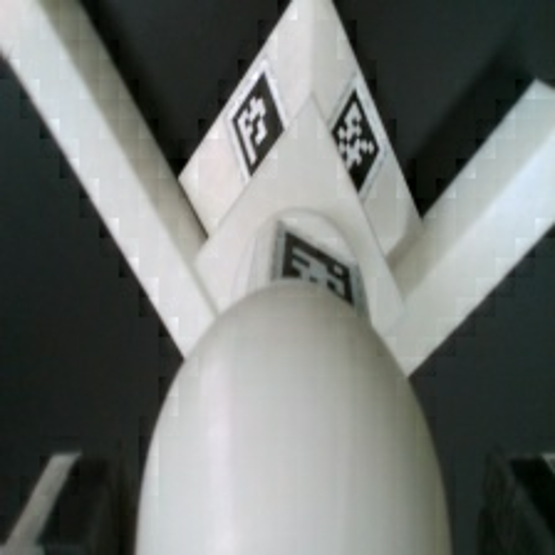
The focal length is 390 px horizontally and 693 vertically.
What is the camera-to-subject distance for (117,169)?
6.69 inches

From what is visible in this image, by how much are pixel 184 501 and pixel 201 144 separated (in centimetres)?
14.1

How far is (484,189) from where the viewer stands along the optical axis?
173 millimetres

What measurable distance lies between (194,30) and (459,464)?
0.658ft

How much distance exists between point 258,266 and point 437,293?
10.1 cm

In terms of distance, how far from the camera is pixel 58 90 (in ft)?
0.53

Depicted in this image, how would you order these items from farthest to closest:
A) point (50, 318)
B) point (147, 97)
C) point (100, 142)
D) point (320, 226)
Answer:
point (50, 318), point (147, 97), point (100, 142), point (320, 226)

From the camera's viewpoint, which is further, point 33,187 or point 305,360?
point 33,187

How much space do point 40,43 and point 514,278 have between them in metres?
0.23

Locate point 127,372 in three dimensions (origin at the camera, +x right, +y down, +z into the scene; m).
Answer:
(-0.090, 0.033, 0.229)

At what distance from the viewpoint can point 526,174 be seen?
0.530ft

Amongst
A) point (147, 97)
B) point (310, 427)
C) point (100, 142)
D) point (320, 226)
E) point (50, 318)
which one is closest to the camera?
point (310, 427)

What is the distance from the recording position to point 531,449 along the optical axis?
0.23m

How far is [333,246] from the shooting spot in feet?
0.41

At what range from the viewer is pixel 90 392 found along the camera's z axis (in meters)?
0.23

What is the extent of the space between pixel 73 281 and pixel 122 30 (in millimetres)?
85

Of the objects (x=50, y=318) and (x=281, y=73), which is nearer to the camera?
(x=281, y=73)

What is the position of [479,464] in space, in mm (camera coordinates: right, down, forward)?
(117, 64, 232)

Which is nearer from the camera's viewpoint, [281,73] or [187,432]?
[187,432]

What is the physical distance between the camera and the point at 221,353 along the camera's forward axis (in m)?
0.07

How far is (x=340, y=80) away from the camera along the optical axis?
0.17 meters

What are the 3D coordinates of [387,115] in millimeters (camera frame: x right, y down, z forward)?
(51, -43, 188)

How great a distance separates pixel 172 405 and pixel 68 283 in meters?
0.17
